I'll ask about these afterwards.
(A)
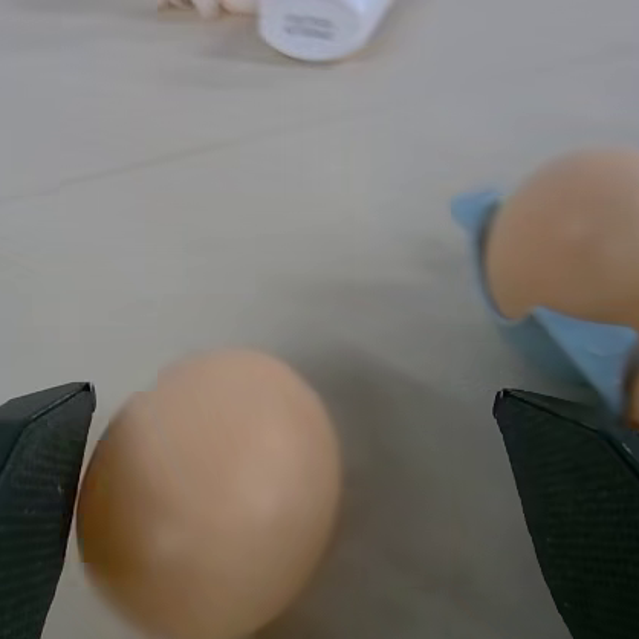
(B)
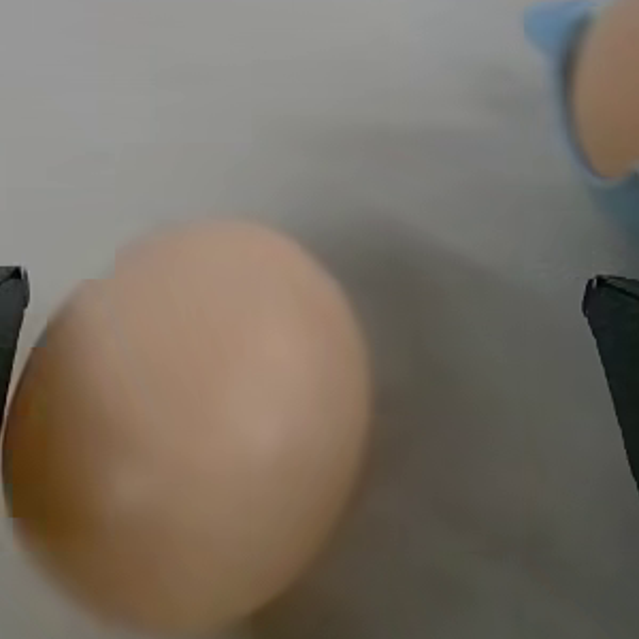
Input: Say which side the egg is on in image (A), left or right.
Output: left
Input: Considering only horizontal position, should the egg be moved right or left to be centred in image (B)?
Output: right
